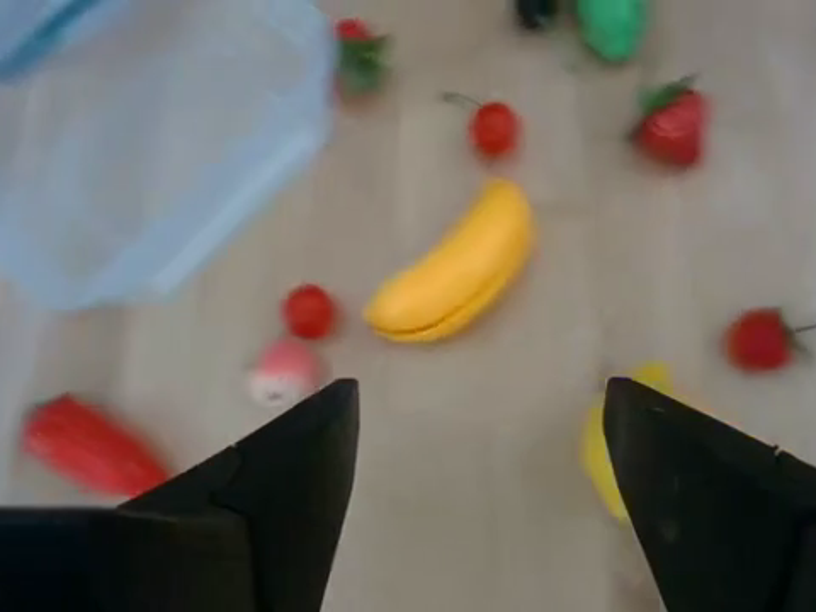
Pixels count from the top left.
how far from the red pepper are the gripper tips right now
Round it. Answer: About 0.21 m.
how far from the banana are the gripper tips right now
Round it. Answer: About 0.13 m.
